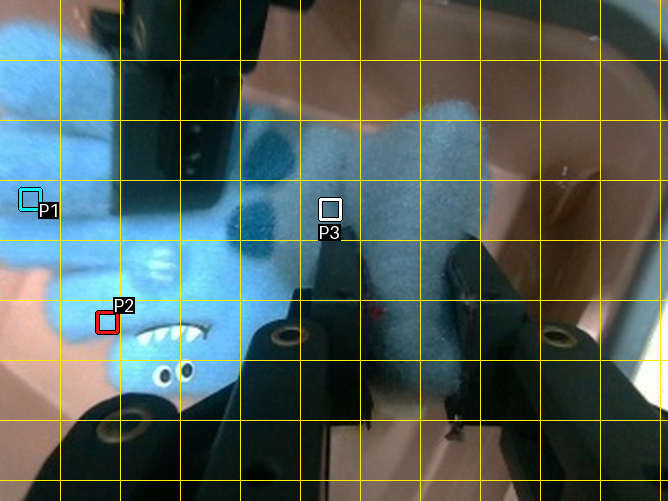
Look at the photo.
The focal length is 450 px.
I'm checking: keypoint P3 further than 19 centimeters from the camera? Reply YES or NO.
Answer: NO
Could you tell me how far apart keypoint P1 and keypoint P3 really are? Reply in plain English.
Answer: My estimate is 6.8 centimeters.
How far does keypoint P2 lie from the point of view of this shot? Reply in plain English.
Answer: Depth: 12.3 centimeters.
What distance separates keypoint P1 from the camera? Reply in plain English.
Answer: It's 10.4 centimeters away.
